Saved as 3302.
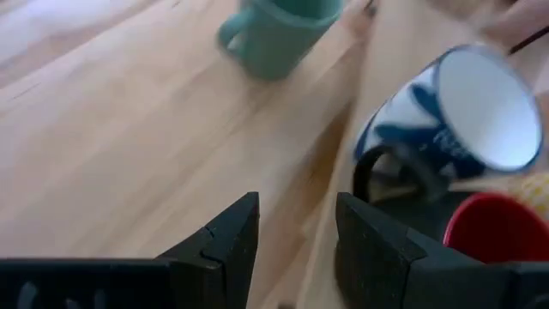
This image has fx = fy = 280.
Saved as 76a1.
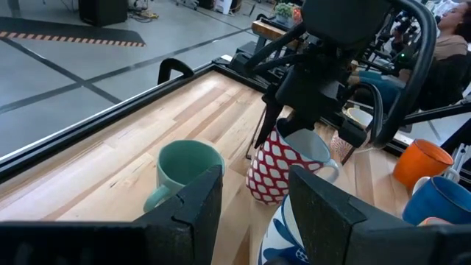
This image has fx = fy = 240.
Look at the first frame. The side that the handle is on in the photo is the right.
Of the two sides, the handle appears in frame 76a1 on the left.
